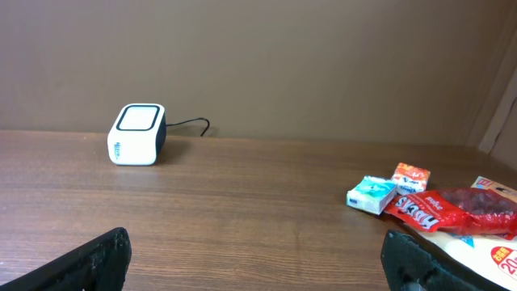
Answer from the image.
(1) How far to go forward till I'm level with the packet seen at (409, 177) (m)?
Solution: 0.318m
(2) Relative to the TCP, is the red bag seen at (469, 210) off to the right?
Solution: Yes
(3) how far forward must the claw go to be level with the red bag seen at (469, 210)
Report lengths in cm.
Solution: 18.9cm
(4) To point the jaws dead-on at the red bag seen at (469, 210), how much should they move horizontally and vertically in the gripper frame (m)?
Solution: 0.263m right / 0.136m down
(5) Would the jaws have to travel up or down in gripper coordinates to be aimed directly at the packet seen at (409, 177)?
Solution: Down
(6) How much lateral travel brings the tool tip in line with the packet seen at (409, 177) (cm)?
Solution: 26.5cm right
